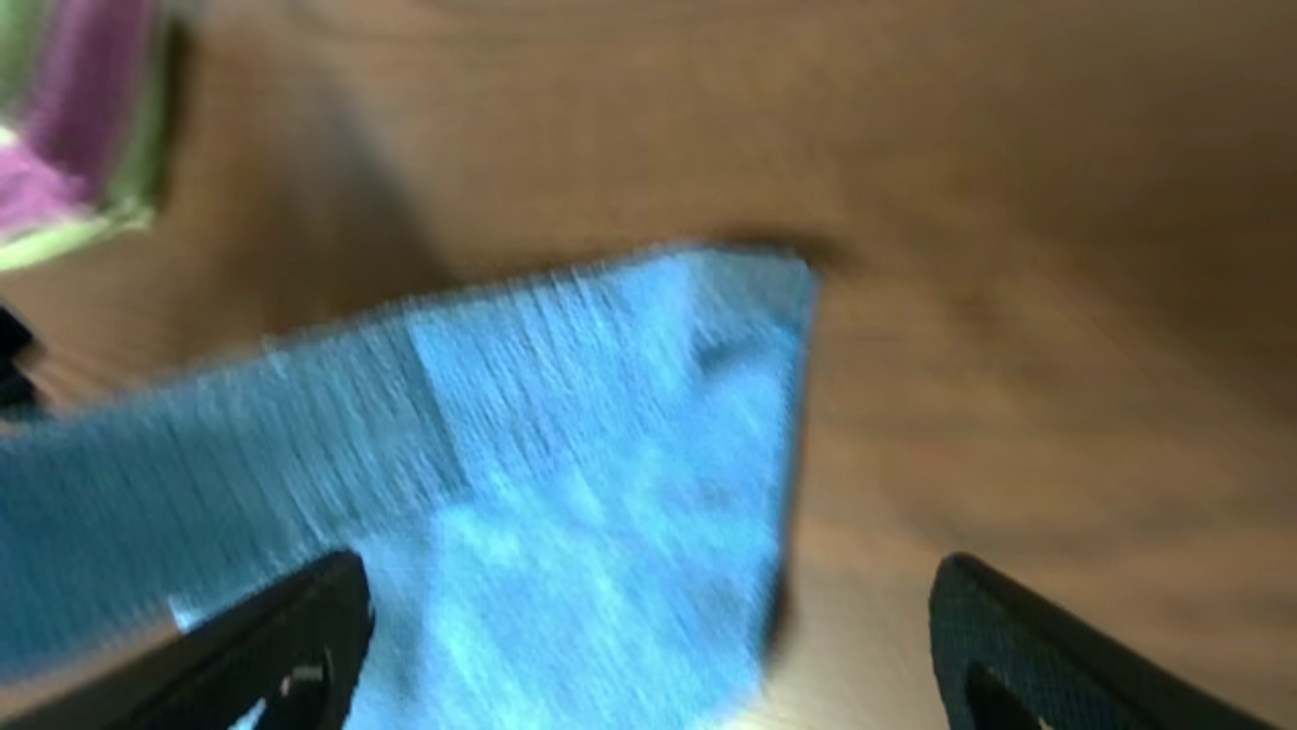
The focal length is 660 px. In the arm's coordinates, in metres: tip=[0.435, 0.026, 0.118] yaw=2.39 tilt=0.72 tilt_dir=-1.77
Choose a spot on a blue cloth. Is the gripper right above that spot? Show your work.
Blue cloth: at (588, 382)
Where the gripper would land: (809, 533)
Offset right in the image ≈ -0.074 m
Offset up in the image ≈ 0.050 m
Image right, in the arm's axes = (cos(yaw), sin(yaw)) = (cos(2.39), sin(2.39)) = (-0.731, 0.683)
Image up, in the arm's axes = (-sin(yaw), cos(yaw)) = (-0.683, -0.731)
Move = offset right × image right + offset up × image up = -0.074 × (-0.731, 0.683) + 0.050 × (-0.683, -0.731) = (0.020, -0.087) m
Target = tip + move = (0.435, 0.026) + (0.020, -0.087) = (0.455, -0.061) m
Length of the move = √(0.020² + (-0.087)²) = 0.089 m
Lined up (within 0.02 m)? 0.089 ≥ 0.02, so no
